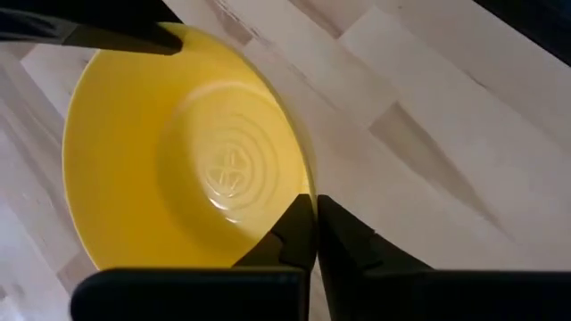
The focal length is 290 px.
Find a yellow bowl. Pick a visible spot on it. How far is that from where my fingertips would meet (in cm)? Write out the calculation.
Where the fingertips would meet: at (314, 214), depth ≈ 11.0 cm
Yellow bowl: at (185, 170), depth ≈ 14.9 cm
Forward = object depth - fingertip depth = 14.9 - 11.0 = 3.9 cm
Right of the fingertips ≈ -6.3 cm
Down from the fingertips ≈ -1.5 cm
Total distance = √(forward² + right² + down²) = √(3.9² + (-6.3)² + (-1.5)²) = 7.6 cm
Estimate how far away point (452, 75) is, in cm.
22.1
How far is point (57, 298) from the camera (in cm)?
24.5
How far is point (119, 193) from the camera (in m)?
0.143
